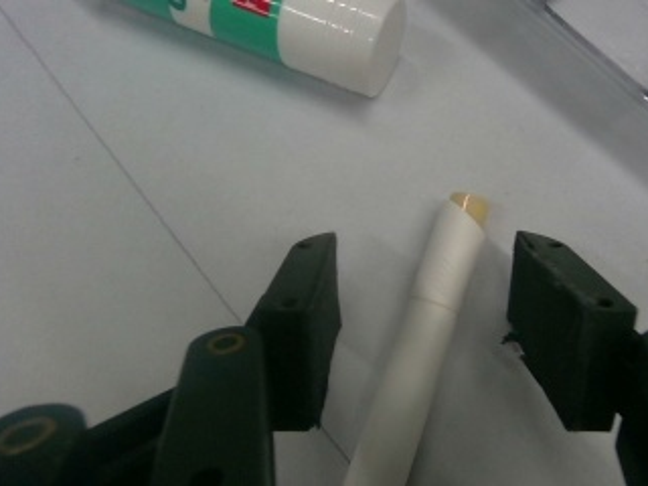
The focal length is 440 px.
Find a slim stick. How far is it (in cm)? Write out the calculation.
Pixel: (434, 325)
Opposite edges: (398, 336), (446, 352)
Apparent size = sqrt((446 - 398)**2 + (352 - 336)**2) = 51 px
Actual size ~ 1.1 cm
Distance = focal length * actual size / apparent size = 440 * 1.1 / 51 = 9.5 cm
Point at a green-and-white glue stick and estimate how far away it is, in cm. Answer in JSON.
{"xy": [292, 31], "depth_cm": 10.8}
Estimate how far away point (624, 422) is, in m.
0.067
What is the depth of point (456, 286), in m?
0.101
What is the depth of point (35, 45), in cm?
13.3
